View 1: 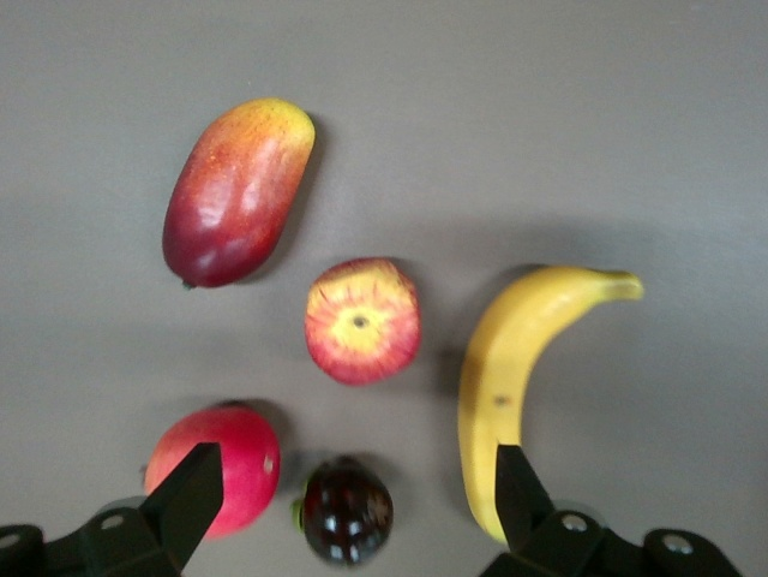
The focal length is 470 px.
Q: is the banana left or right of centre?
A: right
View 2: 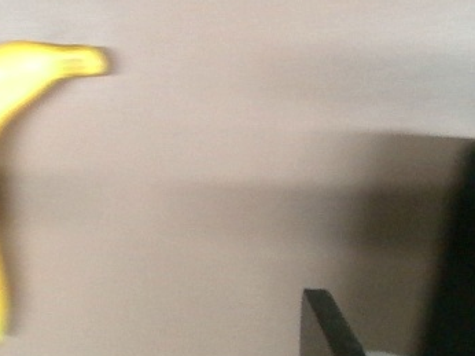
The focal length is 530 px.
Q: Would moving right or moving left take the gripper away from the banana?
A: right
